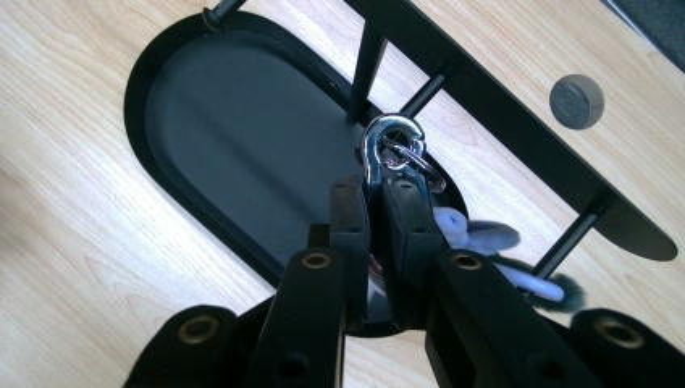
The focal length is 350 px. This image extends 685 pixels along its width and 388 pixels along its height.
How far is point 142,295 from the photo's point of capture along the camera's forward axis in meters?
0.28

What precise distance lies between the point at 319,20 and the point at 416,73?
9.4 centimetres

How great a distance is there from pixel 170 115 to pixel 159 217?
0.09 meters

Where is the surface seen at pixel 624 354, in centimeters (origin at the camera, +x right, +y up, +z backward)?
(4.3, -2.4, -5.3)

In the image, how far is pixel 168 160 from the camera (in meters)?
0.29

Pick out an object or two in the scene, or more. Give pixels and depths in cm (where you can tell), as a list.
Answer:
- small round grey cap (577, 101): 30.7 cm
- peg (424, 92)
- crossbar (516, 122): 11.0 cm
- pale fluffy charm (477, 235)

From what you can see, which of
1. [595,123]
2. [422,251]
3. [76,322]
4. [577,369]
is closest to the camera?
[577,369]

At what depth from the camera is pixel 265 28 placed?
0.29m

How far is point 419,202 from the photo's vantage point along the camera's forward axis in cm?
9.1

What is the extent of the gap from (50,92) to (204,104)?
0.13 meters

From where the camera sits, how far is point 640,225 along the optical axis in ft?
0.35

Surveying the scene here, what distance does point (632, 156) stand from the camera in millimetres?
307

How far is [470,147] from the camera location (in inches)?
11.85

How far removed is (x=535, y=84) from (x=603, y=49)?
0.235ft

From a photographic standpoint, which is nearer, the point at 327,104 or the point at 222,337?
the point at 222,337

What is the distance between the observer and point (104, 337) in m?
0.28

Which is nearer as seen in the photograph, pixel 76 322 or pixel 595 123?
pixel 76 322

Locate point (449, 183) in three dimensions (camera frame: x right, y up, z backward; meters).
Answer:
(0.091, 0.009, -0.297)
